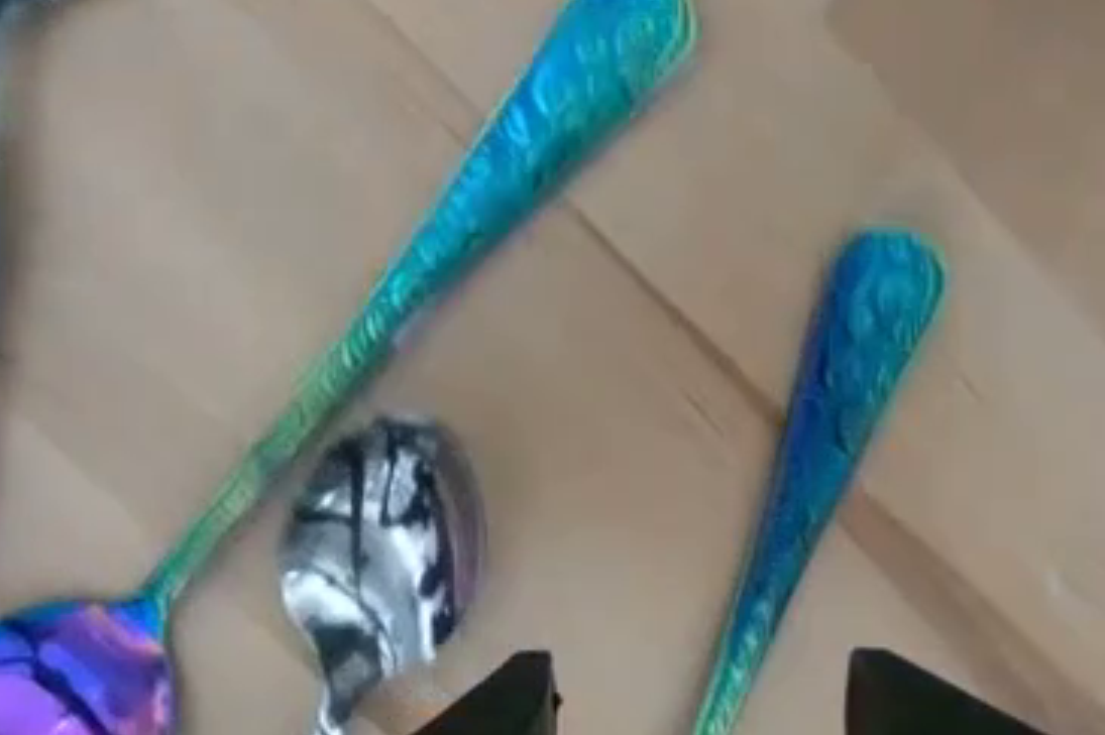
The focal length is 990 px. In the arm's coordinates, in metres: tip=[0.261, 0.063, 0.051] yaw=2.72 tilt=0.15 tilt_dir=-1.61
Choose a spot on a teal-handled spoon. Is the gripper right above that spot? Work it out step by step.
Teal-handled spoon: at (797, 542)
Going straight down, the gripper lands at: (706, 534)
Gap right in the image ≈ 0.017 m
Gap up in the image ≈ -0.001 m
Image right, in the arm's axes = (cos(yaw), sin(yaw)) = (cos(2.72), sin(2.72)) = (-0.912, 0.409)
Image up, in the arm's axes = (-sin(yaw), cos(yaw)) = (-0.409, -0.912)
Move = gap right · image right + gap up · image up = 0.017 · (-0.912, 0.409) + (-0.001) · (-0.409, -0.912) = (-0.015, 0.008) m
Target = tip + move = (0.261, 0.063) + (-0.015, 0.008) = (0.246, 0.071) m
Length of the move = √((-0.015)² + 0.008²) = 0.017 m
Lined up (within 0.02 m)? 0.017 < 0.02, so yes
